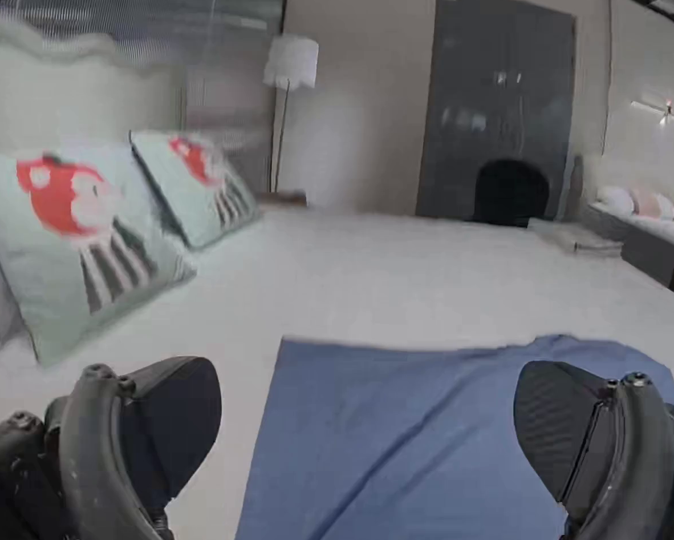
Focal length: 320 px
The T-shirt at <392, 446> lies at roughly 352 mm from the camera.
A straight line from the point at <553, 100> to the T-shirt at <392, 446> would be 3217 mm long.
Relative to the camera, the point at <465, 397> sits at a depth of 419 mm.
